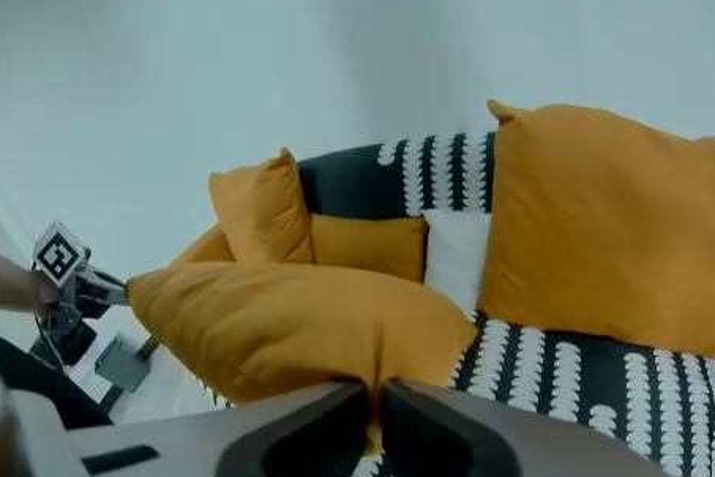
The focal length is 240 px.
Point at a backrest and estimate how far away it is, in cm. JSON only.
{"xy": [409, 176], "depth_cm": 51.2}
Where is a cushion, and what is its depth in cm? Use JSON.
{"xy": [581, 266], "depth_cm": 26.7}
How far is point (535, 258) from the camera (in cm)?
31.2
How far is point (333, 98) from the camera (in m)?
0.534
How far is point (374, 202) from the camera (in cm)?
58.1
